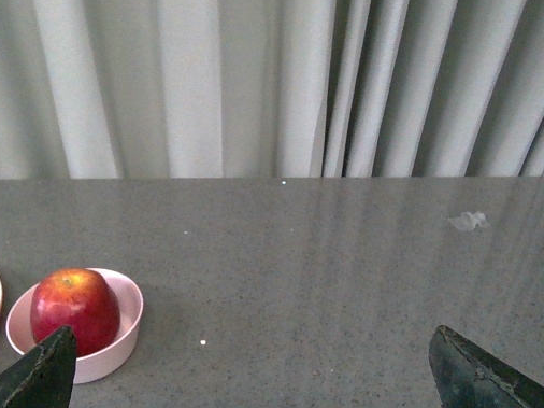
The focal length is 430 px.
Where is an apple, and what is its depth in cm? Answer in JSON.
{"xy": [74, 298], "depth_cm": 35.9}
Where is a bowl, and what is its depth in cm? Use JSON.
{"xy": [94, 366], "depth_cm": 36.3}
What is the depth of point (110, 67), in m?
0.663
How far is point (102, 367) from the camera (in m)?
0.371
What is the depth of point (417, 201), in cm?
66.4
